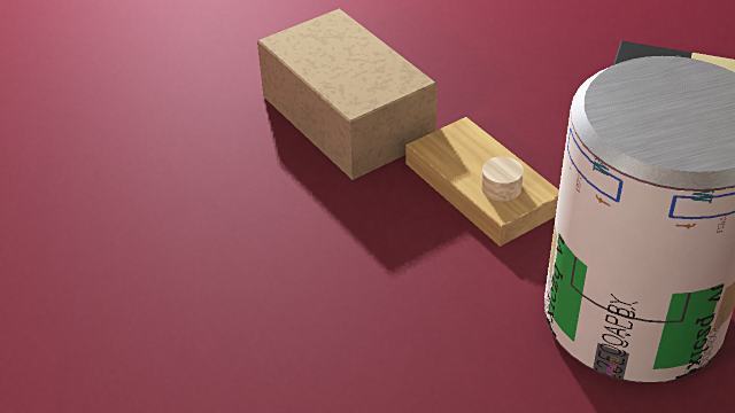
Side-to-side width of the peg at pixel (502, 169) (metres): 0.019 m
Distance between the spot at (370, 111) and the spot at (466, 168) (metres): 0.053 m
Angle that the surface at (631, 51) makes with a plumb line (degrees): 90°
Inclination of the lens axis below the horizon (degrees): 43°
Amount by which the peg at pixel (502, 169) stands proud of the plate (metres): 0.011 m
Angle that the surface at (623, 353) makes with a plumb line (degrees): 0°
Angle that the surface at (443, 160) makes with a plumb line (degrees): 90°
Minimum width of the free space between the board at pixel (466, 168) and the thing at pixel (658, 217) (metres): 0.028 m
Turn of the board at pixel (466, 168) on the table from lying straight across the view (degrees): 55°
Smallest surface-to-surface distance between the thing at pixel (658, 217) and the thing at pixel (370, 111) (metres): 0.105 m
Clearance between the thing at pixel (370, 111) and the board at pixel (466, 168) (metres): 0.005 m
